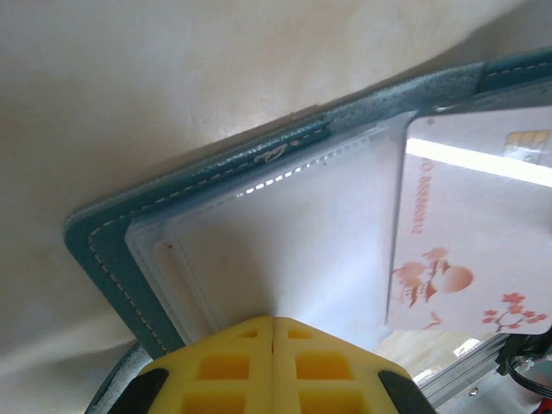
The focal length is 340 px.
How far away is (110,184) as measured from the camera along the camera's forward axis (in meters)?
0.063

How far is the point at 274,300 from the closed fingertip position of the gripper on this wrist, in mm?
10

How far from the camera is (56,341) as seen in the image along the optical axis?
7.6 centimetres

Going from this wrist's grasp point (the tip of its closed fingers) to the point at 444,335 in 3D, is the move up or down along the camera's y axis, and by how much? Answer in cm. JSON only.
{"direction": "down", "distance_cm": 3.8}

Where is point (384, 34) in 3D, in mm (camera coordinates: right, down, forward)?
(25, -38, 73)

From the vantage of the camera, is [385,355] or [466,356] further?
[466,356]

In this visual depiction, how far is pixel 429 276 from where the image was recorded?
0.353ft

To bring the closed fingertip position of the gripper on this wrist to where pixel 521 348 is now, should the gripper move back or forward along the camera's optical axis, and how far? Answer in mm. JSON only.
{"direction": "forward", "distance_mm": 185}

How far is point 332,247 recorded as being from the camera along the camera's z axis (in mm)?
91

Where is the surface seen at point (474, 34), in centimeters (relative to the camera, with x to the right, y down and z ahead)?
(5.1, -4.4, 8.4)

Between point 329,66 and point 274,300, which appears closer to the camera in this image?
point 329,66

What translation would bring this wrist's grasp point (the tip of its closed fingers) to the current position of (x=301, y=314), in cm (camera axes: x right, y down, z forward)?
(0.8, -0.3, 0.6)

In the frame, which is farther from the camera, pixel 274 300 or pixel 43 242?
pixel 274 300

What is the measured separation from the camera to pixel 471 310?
0.115 m

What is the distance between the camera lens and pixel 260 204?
0.074m

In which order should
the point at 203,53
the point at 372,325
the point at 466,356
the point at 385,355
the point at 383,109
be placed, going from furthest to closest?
the point at 466,356 > the point at 385,355 > the point at 372,325 > the point at 383,109 > the point at 203,53

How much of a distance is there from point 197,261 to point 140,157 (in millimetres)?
26

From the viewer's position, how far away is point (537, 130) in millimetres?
78

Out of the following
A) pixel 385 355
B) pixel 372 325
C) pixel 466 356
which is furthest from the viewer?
pixel 466 356

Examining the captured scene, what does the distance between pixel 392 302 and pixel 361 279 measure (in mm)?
21

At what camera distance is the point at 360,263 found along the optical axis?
10.1 centimetres

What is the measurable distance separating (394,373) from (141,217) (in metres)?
0.057

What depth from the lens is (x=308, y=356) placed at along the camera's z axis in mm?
72

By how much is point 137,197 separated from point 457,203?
0.080 meters

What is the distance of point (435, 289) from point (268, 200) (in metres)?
0.071

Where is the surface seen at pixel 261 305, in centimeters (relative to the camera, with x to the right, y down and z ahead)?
(-0.2, 2.5, 9.0)
